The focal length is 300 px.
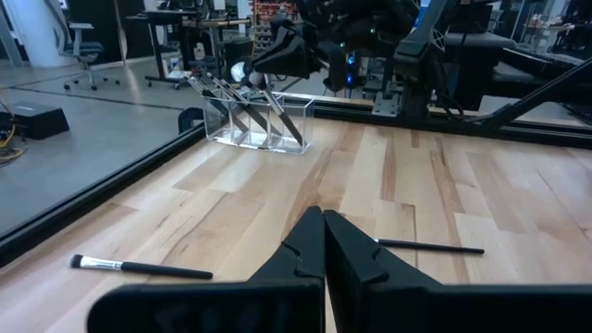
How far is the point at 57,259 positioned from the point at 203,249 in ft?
0.44

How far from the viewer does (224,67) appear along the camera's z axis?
3672mm

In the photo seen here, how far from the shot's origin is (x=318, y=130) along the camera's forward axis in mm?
577

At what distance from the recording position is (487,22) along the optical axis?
3.092 feet

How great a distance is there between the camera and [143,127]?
9.113 ft

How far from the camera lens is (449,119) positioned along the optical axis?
0.59m

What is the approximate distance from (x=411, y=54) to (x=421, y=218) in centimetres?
33.2

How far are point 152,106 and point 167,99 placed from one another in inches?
11.44

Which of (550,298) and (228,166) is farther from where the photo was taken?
(228,166)

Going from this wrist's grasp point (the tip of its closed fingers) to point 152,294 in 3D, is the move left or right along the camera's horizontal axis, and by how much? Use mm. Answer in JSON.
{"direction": "left", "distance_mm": 28}

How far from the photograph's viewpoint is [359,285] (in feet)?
0.21

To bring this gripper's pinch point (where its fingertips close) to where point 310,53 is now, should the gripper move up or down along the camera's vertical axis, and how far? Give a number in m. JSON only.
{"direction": "up", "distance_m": 0.182}

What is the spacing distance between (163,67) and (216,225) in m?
4.25

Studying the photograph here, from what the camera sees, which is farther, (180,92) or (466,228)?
(180,92)

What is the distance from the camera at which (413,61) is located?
53.3 cm

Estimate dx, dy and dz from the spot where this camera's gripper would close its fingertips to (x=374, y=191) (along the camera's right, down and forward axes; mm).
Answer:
(89, 9, 283)

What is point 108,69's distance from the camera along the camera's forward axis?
4596 millimetres

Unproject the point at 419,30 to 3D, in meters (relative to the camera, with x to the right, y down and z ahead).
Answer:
(0.218, -0.249, 0.537)

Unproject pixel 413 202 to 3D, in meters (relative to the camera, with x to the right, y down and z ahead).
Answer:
(0.144, 0.041, 0.373)

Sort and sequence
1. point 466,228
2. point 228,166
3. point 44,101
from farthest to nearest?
point 44,101 > point 228,166 > point 466,228

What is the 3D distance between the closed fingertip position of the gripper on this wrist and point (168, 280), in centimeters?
20.7

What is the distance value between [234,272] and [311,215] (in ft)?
0.65

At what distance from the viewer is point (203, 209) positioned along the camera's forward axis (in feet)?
1.15

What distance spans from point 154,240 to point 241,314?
303 millimetres

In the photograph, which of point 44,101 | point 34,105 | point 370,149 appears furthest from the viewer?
point 44,101

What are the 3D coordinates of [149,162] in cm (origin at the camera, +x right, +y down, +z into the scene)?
(-21.2, -1.0, 42.3)

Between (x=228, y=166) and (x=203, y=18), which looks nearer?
(x=228, y=166)
